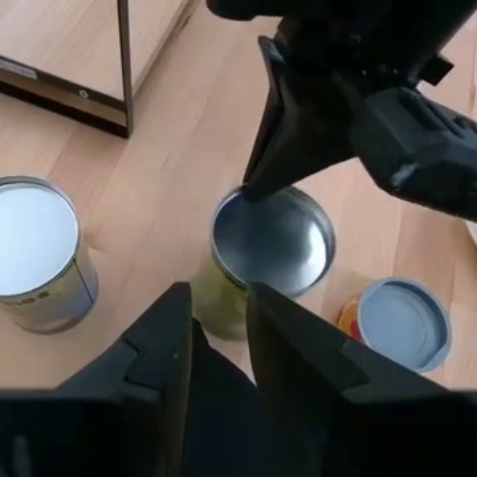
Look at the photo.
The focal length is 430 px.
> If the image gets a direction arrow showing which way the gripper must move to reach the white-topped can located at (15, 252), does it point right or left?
left
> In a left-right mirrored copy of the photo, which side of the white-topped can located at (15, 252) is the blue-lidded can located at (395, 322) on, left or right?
left
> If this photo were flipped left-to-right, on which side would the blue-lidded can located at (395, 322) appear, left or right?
left
